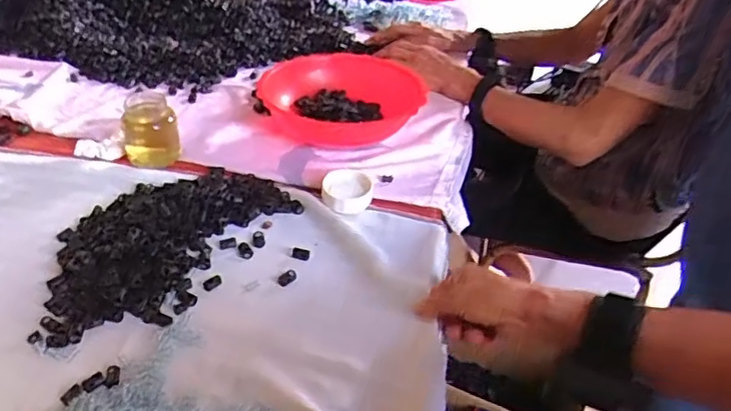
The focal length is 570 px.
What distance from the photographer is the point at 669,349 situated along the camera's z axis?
1.515ft

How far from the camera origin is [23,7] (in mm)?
1055

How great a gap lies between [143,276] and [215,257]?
86 millimetres

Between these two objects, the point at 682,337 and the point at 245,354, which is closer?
the point at 682,337

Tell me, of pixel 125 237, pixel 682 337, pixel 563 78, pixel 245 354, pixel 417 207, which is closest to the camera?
pixel 682 337

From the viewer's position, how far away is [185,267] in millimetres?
597

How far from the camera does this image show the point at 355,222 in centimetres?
70.1

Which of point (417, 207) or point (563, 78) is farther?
point (563, 78)

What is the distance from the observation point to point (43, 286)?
560 millimetres

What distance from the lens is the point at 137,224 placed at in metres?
0.62

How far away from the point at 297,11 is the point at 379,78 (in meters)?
0.36

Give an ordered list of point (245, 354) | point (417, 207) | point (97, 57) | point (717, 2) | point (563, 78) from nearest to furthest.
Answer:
1. point (245, 354)
2. point (417, 207)
3. point (717, 2)
4. point (97, 57)
5. point (563, 78)

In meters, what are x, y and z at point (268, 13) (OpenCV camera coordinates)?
(-0.201, -0.389, 1.168)

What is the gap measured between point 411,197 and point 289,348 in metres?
0.30

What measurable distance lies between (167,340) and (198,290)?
0.07m

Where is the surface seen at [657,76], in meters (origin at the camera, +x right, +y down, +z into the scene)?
(0.375, -0.167, 0.833)

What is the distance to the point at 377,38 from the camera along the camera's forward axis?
1.10 meters

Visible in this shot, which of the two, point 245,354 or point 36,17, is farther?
point 36,17

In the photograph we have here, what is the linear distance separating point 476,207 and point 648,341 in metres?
0.53

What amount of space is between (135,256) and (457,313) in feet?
1.10

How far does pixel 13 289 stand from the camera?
1.826ft

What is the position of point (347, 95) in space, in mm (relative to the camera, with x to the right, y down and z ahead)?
(-33, -176, 940)

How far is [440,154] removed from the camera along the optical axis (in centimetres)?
86.4
